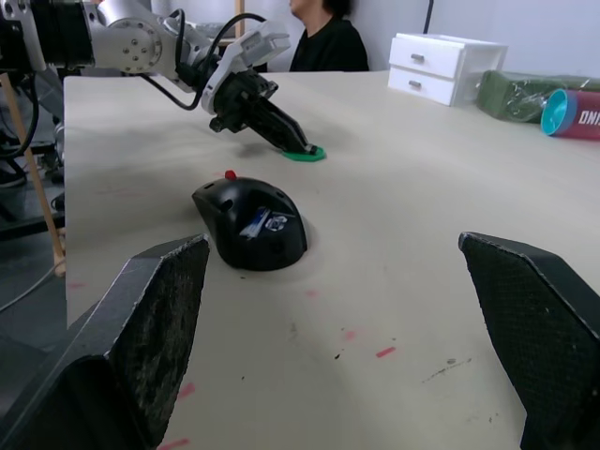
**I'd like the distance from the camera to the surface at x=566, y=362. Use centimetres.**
6.3 centimetres

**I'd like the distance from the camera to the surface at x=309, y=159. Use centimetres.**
38.3 centimetres

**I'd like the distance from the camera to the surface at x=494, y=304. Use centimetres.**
8.6 centimetres

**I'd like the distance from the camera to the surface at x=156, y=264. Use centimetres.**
7.0 centimetres

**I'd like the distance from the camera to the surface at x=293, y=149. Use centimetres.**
38.9 centimetres

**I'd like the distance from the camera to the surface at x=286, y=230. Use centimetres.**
23.4 centimetres

